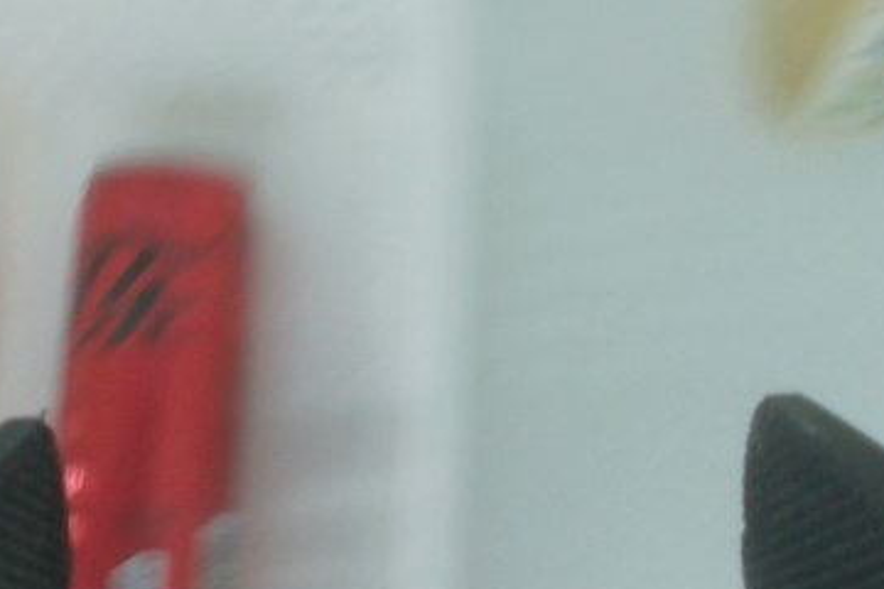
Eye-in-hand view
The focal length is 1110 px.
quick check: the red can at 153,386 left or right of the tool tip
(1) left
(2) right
(1) left
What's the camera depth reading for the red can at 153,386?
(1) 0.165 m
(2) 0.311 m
(2) 0.311 m
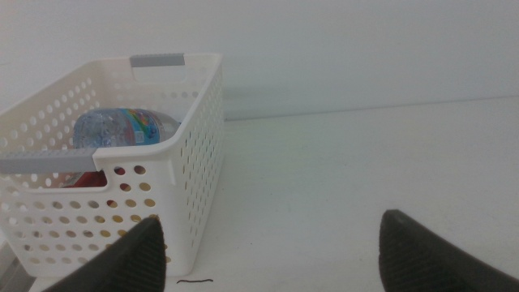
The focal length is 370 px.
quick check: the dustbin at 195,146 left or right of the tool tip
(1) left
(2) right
(1) left
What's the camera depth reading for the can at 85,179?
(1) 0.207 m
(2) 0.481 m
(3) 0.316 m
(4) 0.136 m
(3) 0.316 m
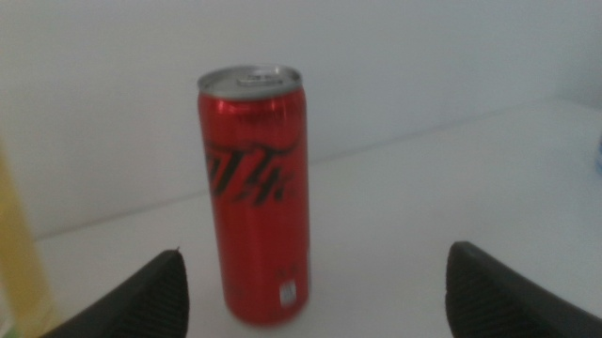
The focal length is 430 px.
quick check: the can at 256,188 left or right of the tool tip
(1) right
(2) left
(2) left
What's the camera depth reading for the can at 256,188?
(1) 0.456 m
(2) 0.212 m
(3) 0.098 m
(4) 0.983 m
(2) 0.212 m
